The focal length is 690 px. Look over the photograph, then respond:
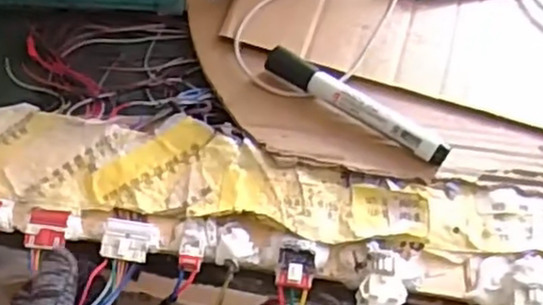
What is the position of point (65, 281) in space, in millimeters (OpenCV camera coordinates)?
(-112, 70, 359)

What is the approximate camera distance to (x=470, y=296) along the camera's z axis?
1.372 ft

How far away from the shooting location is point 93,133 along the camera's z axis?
1.434ft

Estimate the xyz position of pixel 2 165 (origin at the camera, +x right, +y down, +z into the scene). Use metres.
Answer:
(-0.171, 0.007, 0.422)

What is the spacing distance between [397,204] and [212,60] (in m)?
0.160

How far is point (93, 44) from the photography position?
0.510 m

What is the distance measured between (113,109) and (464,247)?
0.790ft

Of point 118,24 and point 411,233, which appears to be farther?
point 118,24

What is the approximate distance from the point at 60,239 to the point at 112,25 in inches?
7.46

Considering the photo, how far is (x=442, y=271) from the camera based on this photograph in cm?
42.5

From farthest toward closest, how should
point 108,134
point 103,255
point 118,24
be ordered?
1. point 118,24
2. point 108,134
3. point 103,255

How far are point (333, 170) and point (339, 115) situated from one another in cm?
4.5

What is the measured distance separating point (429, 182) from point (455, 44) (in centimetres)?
12.3

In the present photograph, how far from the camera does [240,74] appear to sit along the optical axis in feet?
1.577

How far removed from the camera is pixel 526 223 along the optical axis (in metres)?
0.445

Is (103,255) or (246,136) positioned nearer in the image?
(103,255)

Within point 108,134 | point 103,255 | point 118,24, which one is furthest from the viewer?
point 118,24

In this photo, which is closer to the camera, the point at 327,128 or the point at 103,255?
the point at 103,255

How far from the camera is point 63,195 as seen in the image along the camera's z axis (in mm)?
415

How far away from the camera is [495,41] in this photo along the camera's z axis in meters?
0.529

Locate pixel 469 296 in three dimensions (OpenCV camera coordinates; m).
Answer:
(0.114, 0.085, 0.418)

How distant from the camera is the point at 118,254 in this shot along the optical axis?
399 mm

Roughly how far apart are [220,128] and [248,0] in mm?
115
